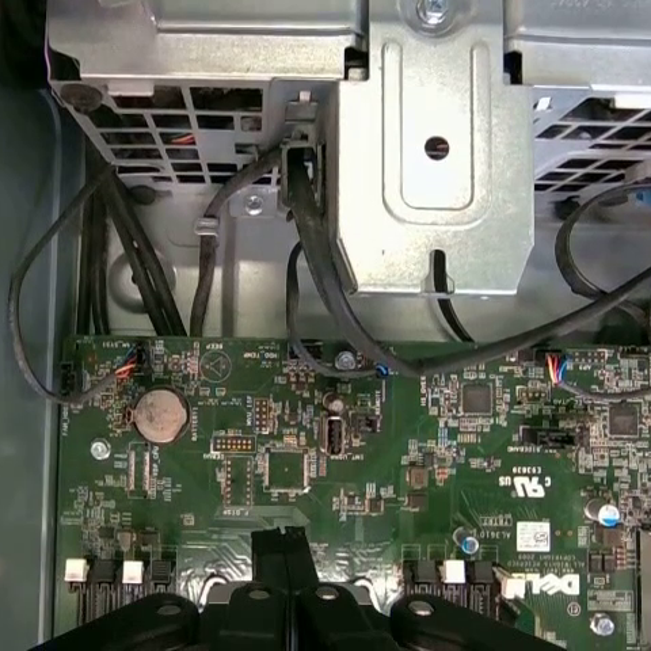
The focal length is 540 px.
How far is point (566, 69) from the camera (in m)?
0.134
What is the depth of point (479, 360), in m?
0.202
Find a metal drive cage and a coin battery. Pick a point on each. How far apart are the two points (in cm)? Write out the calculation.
Metal drive cage: pixel (415, 134), depth ≈ 13.1 cm
Coin battery: pixel (160, 412), depth ≈ 20.3 cm
Gap in the image plane ≈ 10.8 cm
Depth gap = 20.3 − 13.1 = 7.2 cm
Distance = √(gap in the image plane² + depth gap²) = √(10.8² + 7.2²) = 13.0 cm
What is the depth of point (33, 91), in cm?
18.1
